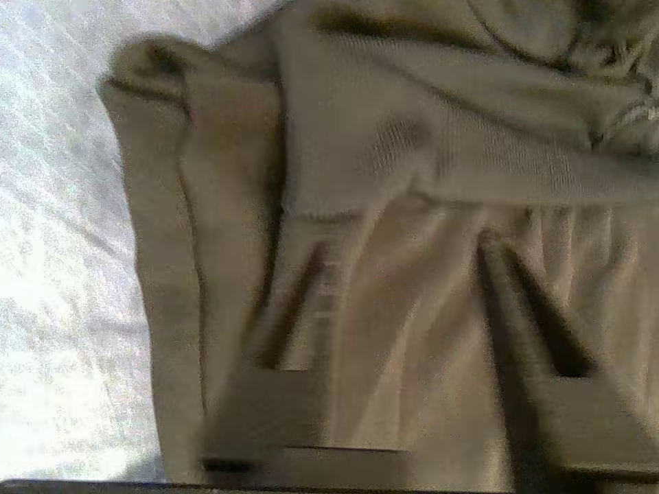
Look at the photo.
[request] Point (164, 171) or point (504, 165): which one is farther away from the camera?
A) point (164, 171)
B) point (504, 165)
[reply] B
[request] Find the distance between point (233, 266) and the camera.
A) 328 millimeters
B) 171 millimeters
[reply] B
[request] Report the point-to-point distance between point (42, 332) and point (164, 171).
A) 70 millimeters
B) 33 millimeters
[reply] A
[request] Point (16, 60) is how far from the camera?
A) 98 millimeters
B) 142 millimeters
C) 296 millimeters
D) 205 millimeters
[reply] B
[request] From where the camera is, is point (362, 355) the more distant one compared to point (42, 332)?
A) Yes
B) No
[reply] A
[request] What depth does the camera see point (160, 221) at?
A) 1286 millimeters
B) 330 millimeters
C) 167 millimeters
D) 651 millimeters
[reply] C
